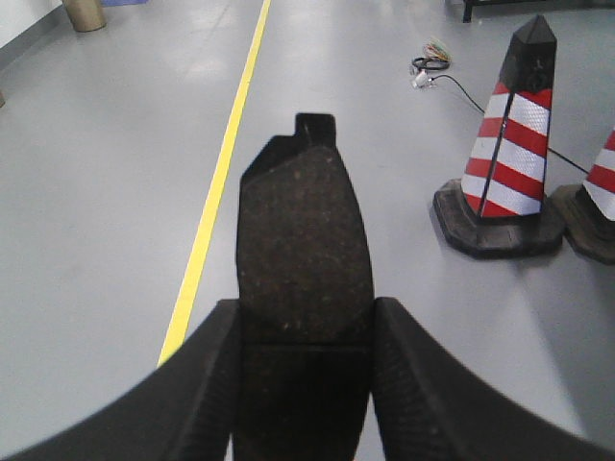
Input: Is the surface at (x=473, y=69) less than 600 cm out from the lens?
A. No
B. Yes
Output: B.
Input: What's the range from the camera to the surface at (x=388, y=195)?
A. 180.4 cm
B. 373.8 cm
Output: A.
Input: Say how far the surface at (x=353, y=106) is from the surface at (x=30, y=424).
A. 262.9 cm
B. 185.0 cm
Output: B.
